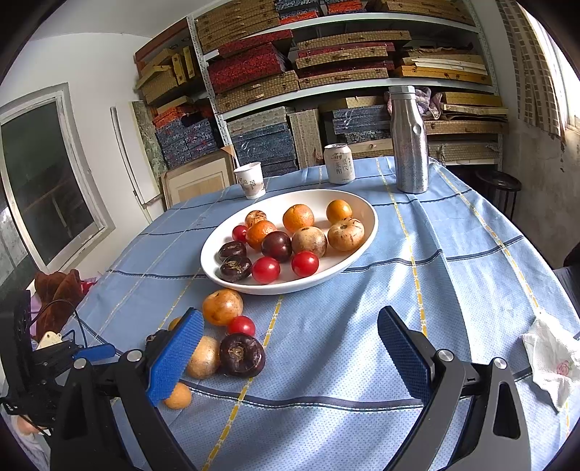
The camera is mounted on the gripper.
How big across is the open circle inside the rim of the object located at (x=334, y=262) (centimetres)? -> Approx. 24.9 cm.
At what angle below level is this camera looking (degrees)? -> Approx. 29 degrees.
